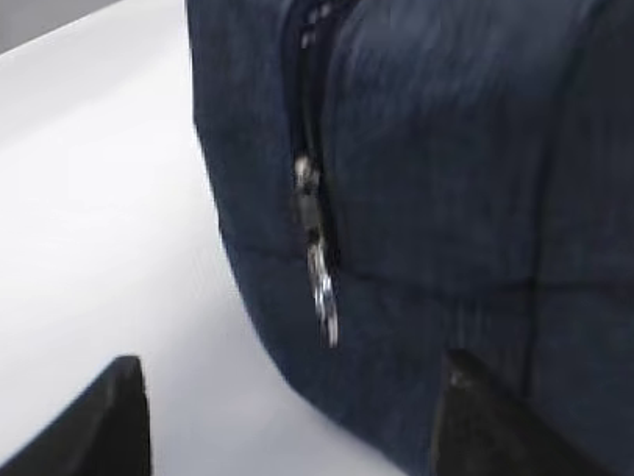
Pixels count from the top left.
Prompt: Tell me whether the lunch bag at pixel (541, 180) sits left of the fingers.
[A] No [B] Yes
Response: [A]

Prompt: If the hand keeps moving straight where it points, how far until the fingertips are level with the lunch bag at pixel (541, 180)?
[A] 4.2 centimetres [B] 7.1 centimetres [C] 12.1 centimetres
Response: [A]

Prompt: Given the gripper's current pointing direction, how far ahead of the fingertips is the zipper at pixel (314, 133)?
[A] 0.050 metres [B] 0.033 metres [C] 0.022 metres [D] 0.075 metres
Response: [D]

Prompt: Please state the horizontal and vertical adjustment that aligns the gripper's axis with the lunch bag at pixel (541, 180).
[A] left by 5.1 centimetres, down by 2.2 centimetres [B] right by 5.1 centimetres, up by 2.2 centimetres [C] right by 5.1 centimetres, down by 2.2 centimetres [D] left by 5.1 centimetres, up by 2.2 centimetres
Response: [B]

